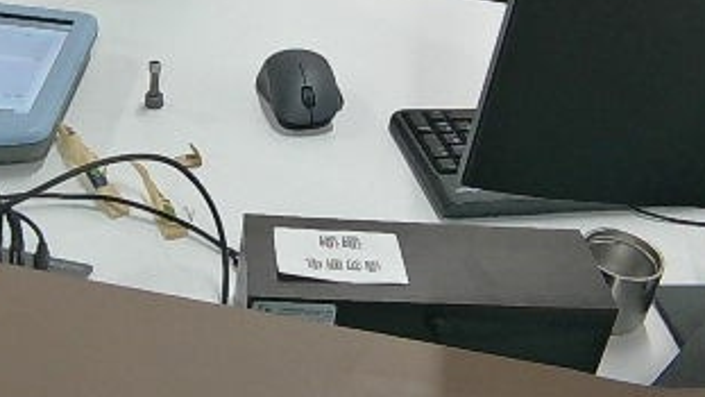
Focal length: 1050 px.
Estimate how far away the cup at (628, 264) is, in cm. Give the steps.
True size ≈ 6.2 cm
Opposite edges: (618, 230), (643, 315)
Apparent size = √((643 - 618)² + (315 - 230)²) = 89 px
Distance = focal length × true size / apparent size = 1050 × 6.2 / 89 = 73.1 cm
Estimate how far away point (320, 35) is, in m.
1.049
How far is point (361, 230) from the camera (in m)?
0.676
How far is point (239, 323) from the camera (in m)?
0.535
